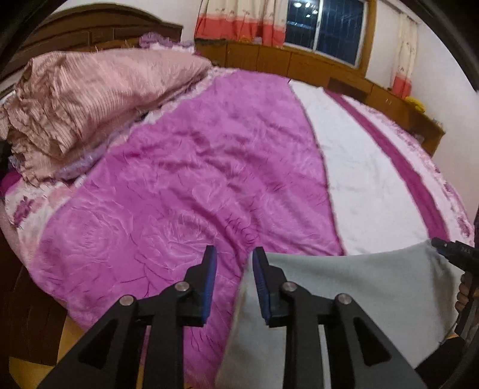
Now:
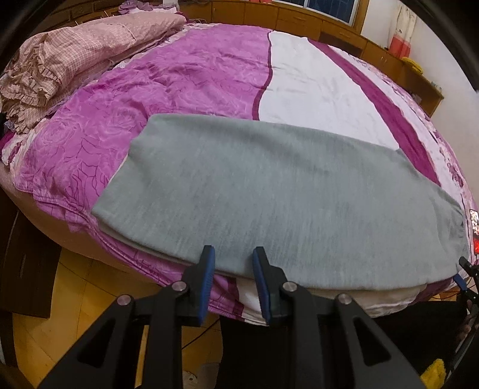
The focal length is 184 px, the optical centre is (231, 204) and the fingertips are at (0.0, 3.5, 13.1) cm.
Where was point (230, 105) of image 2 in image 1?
[316, 228]
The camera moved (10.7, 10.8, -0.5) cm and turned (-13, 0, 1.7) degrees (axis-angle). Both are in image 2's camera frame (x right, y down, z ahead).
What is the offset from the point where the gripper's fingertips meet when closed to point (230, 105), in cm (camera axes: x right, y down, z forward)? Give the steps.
Match in image 1: (316, 228)
Lens distortion: too large to triangulate
Depth ≈ 21.3 cm
Right of the camera ≈ -0.2 cm
Down from the camera ≈ -12.8 cm
From the fingertips = (right, down, depth) - fingertips = (-0.2, -12.8, 21.3) - (0.0, 3.5, 13.1) = (-0.2, -16.3, 8.2) cm
Between the fingers? no
